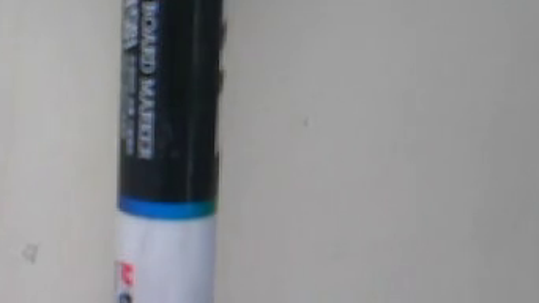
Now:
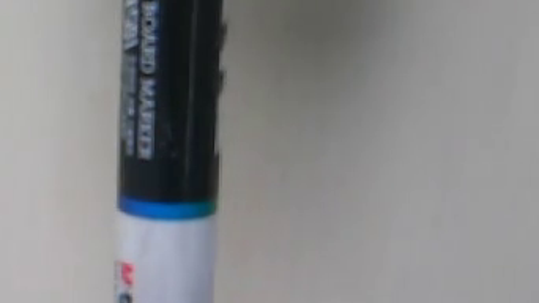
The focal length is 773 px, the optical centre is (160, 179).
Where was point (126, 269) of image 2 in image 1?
moved
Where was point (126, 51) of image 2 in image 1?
moved
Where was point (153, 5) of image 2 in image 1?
moved
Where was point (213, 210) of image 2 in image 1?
moved
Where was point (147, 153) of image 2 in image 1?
moved
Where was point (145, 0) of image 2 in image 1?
moved
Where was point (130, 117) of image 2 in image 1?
moved
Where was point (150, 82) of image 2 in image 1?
moved
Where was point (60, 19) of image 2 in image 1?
out of view
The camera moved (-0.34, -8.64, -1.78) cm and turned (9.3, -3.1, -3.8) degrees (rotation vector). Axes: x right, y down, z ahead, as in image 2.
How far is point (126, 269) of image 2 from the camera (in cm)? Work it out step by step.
Match in image 1: it moved, so can't triangulate
Depth by eye ~ 11.0 cm
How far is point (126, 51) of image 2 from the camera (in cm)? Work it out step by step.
Match in image 1: it moved, so can't triangulate
Depth by eye ~ 10.5 cm
